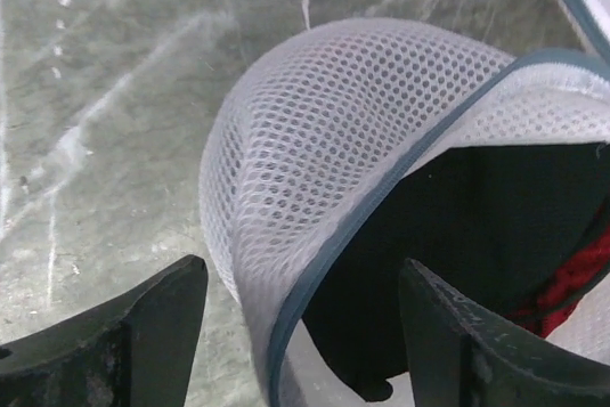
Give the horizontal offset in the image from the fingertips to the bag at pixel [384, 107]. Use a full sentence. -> The left/right displacement of the bag at pixel [384, 107] relative to the tool tip is 28 mm right.
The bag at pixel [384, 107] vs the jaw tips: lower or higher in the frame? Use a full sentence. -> In the frame, the bag at pixel [384, 107] appears higher than the jaw tips.
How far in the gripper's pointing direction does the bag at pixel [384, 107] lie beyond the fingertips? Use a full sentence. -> The gripper's remaining advance to be level with the bag at pixel [384, 107] is 57 mm.
